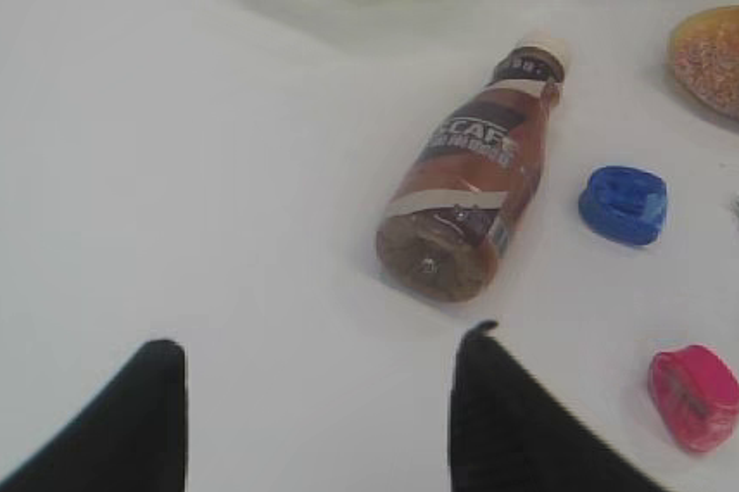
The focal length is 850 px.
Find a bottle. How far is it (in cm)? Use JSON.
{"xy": [461, 199], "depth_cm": 37.1}
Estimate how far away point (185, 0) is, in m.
0.531
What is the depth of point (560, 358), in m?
0.390
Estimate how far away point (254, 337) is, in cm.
39.0
